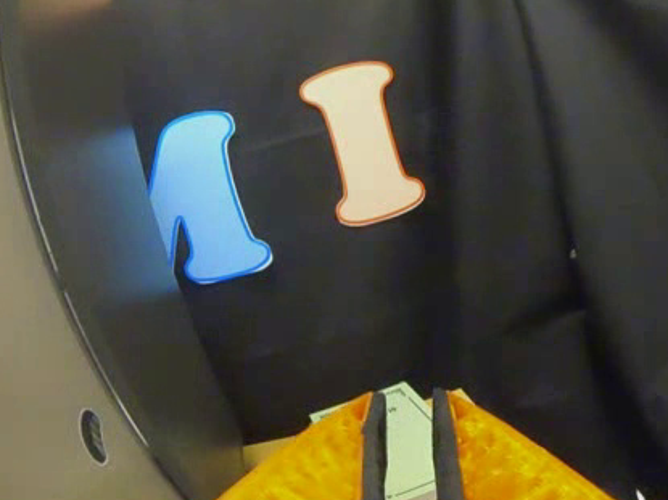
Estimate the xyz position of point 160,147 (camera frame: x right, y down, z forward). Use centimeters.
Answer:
(-27.7, -17.5, 76.3)

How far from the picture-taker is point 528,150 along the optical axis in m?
0.880

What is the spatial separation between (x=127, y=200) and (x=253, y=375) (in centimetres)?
48.9

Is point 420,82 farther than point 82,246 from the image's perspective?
Yes

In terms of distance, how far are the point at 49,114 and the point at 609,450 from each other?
1.187m

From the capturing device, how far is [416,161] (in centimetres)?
90.7

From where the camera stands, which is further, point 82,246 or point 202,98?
point 202,98

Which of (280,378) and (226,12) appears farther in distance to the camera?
(280,378)

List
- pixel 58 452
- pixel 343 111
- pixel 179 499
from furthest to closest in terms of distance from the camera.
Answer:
pixel 343 111 > pixel 179 499 > pixel 58 452

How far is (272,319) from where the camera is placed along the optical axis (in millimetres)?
888

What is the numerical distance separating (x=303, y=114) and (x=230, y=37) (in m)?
0.196

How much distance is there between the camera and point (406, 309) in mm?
970

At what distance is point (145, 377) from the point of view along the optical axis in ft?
1.429

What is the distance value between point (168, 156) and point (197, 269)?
0.208 meters

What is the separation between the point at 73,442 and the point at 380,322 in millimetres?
722

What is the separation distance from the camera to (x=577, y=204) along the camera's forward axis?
845 millimetres

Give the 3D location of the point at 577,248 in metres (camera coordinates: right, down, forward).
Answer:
(0.447, 0.005, 0.879)

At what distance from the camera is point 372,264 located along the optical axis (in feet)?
3.047

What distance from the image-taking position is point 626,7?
63.6 cm

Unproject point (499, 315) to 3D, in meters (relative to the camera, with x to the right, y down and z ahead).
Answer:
(0.322, 0.154, 0.973)

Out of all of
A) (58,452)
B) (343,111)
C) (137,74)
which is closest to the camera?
(58,452)

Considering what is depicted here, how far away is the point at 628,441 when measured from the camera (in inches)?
35.01

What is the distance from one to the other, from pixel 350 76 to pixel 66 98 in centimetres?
56.5
